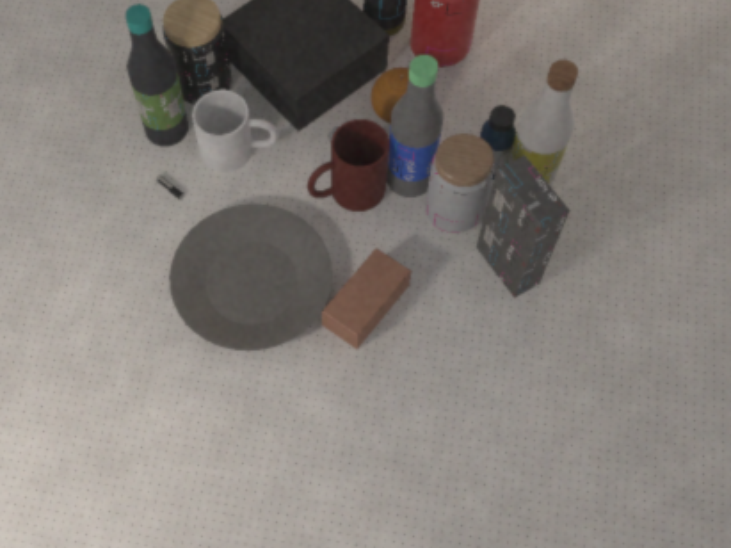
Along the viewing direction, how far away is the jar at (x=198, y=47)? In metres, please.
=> 1.31m
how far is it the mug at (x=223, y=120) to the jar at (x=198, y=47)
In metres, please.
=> 0.11m
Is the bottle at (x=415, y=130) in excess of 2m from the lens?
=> no
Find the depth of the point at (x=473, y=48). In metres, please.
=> 1.47m
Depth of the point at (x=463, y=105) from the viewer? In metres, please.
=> 1.43m
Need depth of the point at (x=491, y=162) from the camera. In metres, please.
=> 1.24m
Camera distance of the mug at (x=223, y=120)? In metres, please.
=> 1.39m
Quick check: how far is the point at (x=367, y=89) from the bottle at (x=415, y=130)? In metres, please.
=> 0.23m
